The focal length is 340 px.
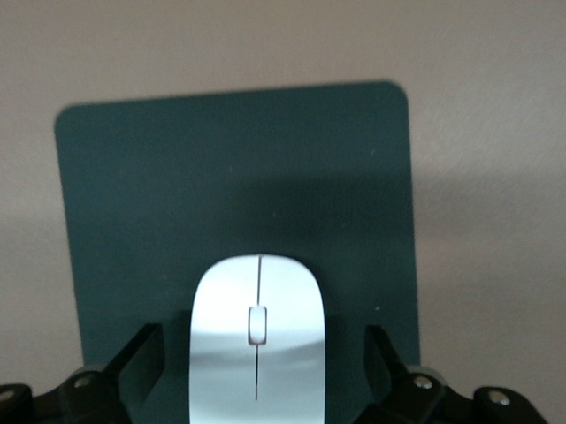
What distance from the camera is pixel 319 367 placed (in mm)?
145

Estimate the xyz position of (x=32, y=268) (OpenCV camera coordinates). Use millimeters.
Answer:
(-122, 26, 164)

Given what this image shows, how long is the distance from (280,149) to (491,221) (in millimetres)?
109

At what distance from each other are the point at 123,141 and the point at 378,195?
124 millimetres

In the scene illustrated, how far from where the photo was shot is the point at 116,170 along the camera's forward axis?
6.35 inches

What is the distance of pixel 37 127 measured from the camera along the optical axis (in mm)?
160

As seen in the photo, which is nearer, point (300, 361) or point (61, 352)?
point (300, 361)

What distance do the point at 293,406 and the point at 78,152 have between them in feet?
0.494

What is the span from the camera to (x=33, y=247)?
163 millimetres

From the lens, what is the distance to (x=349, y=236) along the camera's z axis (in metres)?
0.166

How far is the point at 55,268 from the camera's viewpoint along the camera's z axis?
16.4 centimetres

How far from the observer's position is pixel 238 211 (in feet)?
0.537

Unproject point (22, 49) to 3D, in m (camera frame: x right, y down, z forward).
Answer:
(-0.122, -0.077, 0.158)

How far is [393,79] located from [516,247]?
10.3 centimetres

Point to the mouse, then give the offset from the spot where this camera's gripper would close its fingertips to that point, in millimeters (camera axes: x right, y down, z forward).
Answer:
(256, 340), offset (-2, -11, -23)

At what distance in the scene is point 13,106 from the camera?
0.522 ft
